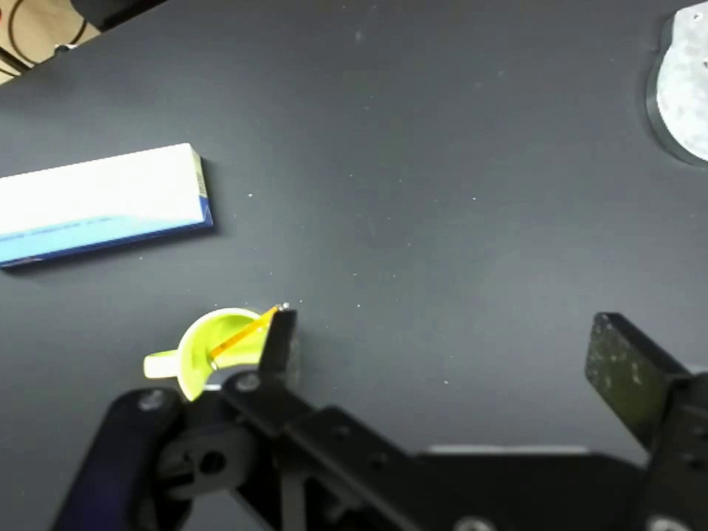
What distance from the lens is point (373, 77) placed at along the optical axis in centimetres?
54.2

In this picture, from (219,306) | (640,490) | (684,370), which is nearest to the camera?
(640,490)

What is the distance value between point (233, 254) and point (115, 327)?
0.431 ft

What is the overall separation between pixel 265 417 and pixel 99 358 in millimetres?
470

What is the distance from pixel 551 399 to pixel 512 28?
37.5 centimetres

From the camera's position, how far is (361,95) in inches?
21.29

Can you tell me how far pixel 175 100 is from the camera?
530 mm

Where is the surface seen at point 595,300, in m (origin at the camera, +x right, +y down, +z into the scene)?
(0.241, 0.035, 0.544)

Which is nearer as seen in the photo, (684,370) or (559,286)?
(684,370)

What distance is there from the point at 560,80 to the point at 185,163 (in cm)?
38.0

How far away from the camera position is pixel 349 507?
0.082m

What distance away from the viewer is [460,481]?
0.085m

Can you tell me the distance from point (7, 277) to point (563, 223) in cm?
54.3

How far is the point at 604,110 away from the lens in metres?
0.555

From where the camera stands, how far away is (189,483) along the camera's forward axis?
0.112 metres

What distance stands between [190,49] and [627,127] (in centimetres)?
44.6

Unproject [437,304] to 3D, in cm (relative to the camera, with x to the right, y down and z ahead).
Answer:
(8.2, 3.9, 53.4)

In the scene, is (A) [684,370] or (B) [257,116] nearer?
(A) [684,370]

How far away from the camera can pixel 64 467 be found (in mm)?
504

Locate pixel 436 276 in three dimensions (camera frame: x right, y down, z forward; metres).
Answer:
(0.081, 0.011, 0.535)

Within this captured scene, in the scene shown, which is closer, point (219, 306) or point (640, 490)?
point (640, 490)

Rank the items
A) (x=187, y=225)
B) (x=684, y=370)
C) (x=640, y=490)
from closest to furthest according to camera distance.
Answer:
(x=640, y=490) < (x=684, y=370) < (x=187, y=225)

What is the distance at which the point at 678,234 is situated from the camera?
0.553 metres
